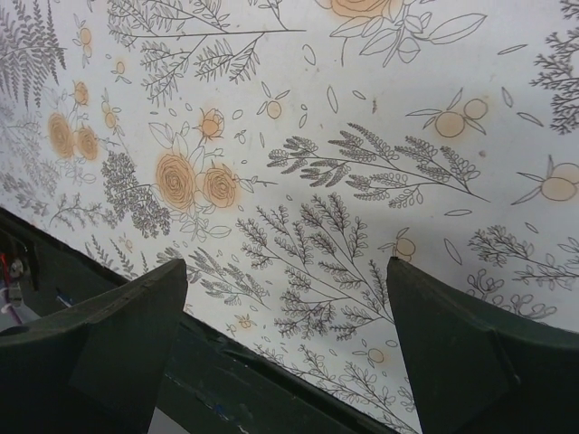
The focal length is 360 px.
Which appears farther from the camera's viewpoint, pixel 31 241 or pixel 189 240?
pixel 31 241

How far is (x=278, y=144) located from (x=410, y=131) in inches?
2.80

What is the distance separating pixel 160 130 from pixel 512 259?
0.22 meters

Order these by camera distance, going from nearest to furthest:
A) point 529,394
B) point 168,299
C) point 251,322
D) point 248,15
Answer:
point 529,394 → point 168,299 → point 248,15 → point 251,322

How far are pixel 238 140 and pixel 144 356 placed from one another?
13.8 cm

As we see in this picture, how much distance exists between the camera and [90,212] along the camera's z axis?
1.056 ft

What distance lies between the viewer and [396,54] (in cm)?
15.2

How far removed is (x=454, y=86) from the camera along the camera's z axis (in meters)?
0.14

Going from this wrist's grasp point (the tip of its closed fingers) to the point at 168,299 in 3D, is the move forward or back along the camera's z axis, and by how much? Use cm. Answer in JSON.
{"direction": "back", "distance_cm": 2.5}

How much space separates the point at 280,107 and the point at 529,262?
137 mm

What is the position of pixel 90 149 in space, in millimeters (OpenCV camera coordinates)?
(-166, -60, 294)

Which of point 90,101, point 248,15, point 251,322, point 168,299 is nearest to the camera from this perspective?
point 168,299

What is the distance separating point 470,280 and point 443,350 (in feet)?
0.26

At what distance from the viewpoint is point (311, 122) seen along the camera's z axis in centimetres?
18.2

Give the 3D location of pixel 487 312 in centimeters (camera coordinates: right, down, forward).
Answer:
(4.9, 2.3, 8.7)

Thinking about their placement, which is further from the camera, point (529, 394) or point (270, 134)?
point (270, 134)

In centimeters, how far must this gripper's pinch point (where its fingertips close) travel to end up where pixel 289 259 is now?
6.5

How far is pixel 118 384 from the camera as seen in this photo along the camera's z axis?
89 mm

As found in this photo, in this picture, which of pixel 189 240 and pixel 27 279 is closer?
pixel 189 240

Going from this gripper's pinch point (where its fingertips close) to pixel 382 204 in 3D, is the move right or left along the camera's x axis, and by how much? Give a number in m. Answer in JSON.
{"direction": "right", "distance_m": 0.047}

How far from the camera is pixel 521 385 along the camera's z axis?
0.06 m

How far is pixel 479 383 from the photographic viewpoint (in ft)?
0.25

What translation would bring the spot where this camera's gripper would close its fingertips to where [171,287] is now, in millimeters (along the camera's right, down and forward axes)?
(-41, 5, -22)

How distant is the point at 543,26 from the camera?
124 mm

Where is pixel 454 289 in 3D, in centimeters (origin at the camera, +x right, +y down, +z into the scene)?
(4.9, 2.1, 10.5)

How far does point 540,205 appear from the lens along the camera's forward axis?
0.14 metres

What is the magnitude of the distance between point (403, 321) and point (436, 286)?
0.079 ft
